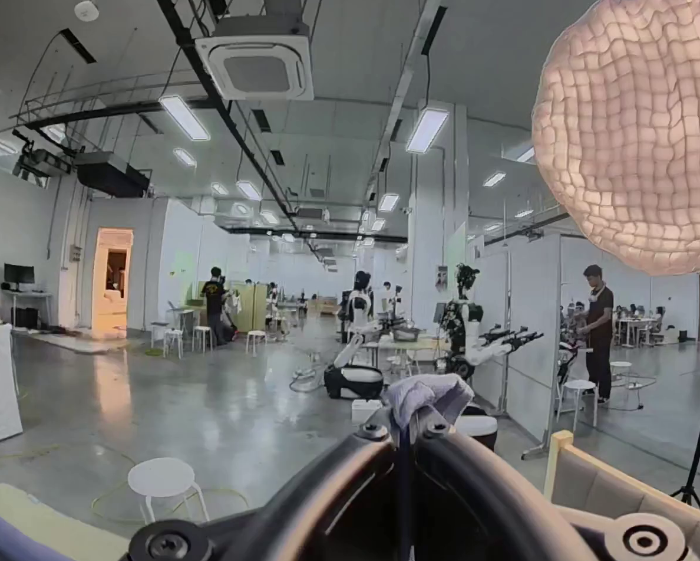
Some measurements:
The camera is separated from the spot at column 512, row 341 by 2.21 m.
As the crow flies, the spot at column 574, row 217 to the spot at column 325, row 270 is 6.41 m.
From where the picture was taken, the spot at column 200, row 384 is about 4.07 m away.
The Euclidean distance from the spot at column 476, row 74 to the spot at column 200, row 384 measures 6.47 m.
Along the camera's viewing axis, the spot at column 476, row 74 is 4.78 m out.
